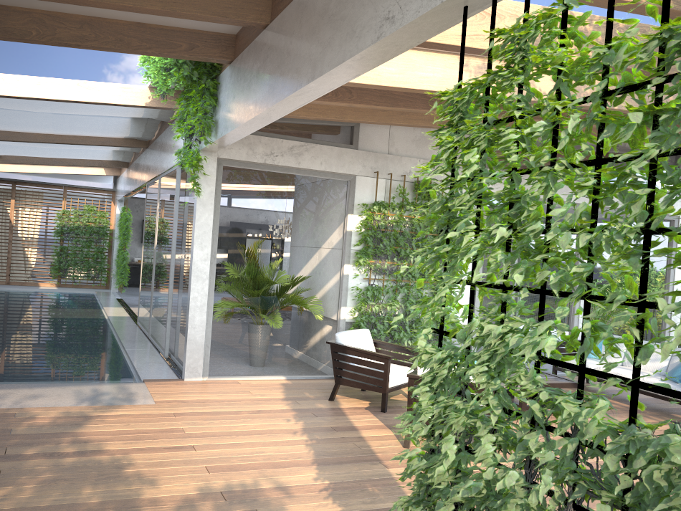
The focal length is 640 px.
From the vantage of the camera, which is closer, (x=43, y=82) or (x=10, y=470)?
(x=10, y=470)

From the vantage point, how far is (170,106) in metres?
8.51

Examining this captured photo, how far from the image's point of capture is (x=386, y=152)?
332 inches

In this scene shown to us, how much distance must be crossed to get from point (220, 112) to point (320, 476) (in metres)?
3.78

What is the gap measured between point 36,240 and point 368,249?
14.9m

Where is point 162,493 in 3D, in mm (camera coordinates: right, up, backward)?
(-1149, -1535, -4067)

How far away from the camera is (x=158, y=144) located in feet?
35.9

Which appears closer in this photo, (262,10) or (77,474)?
(77,474)

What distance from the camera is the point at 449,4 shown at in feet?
8.85

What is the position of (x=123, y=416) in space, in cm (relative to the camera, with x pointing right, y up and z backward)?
(-198, -147, -577)

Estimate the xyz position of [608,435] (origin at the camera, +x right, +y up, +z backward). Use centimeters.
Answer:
(78, -52, -185)

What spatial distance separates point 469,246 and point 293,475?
278 centimetres

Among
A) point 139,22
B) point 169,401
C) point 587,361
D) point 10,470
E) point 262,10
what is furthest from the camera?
point 587,361

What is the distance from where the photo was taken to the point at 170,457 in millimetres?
4752

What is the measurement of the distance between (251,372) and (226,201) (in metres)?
2.11

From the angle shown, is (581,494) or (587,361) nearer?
(581,494)

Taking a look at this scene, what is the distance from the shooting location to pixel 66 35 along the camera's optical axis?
5.59 metres

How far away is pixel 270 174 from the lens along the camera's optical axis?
7.82 meters

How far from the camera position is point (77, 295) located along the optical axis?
57.8 ft

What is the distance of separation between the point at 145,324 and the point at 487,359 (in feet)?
31.8

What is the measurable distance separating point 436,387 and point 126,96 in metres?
6.98

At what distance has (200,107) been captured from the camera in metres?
6.78

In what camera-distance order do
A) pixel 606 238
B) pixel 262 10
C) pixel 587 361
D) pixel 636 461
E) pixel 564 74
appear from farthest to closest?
pixel 587 361
pixel 262 10
pixel 564 74
pixel 606 238
pixel 636 461
